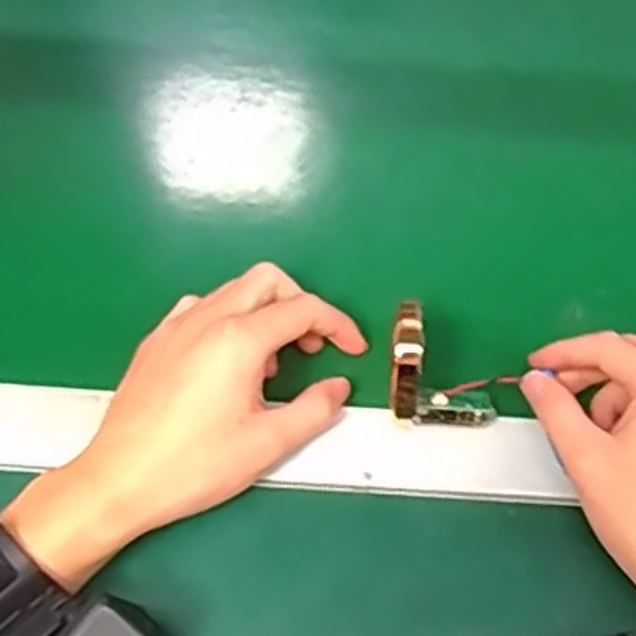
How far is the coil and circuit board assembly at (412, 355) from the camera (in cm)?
41.6
